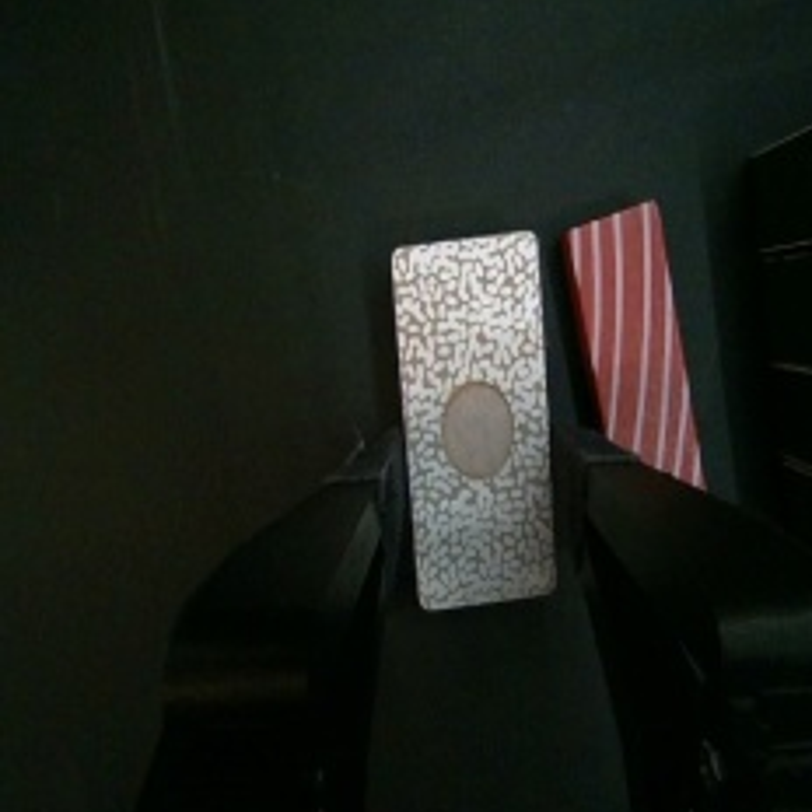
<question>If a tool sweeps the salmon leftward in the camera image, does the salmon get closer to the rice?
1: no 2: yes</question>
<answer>2</answer>
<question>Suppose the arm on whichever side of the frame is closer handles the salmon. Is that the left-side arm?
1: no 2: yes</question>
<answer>1</answer>
